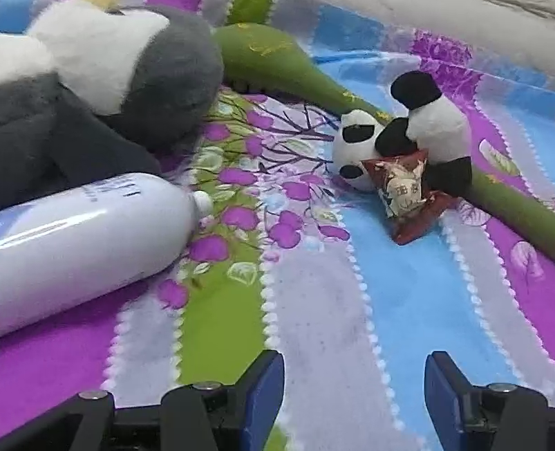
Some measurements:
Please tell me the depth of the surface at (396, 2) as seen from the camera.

Roughly 60.3 cm.

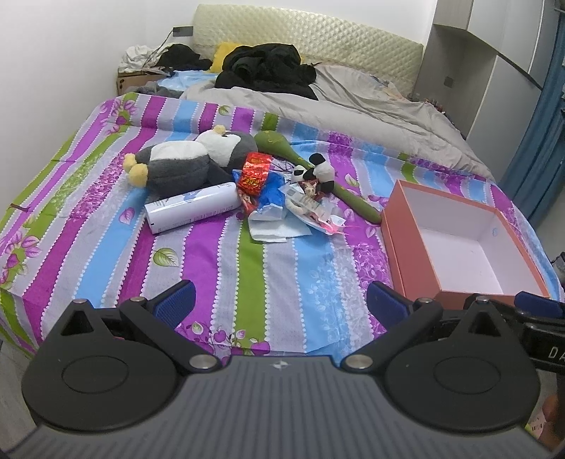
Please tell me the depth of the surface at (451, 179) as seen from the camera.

Roughly 82.5 cm.

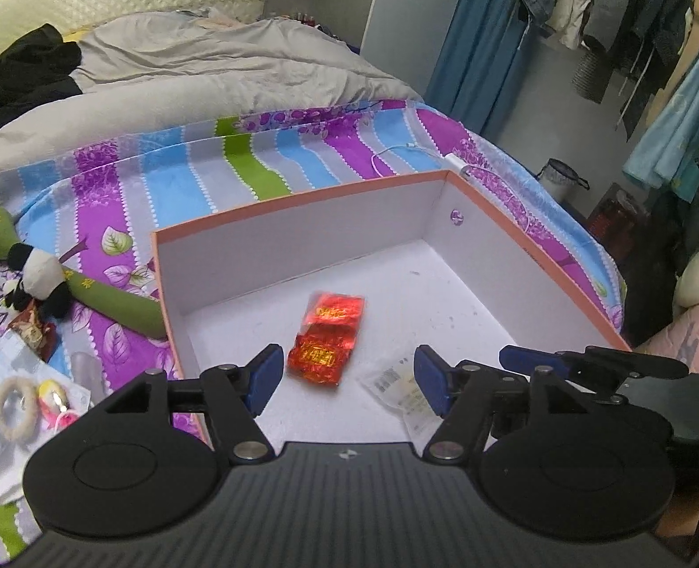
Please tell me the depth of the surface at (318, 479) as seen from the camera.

Roughly 5.1 cm.

